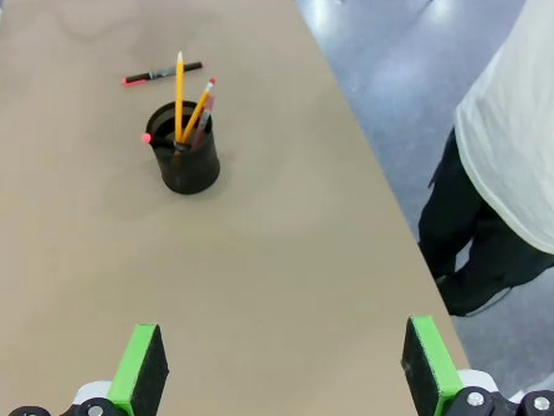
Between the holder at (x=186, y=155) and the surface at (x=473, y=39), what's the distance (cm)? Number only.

216.4

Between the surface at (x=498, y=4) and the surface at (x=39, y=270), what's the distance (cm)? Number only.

275.5

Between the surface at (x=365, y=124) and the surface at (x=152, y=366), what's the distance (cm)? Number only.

182.2

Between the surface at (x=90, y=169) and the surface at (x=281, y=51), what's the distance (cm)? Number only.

36.3

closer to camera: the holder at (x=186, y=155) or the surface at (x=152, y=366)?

surface at (x=152, y=366)

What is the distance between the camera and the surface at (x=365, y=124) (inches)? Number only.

72.9

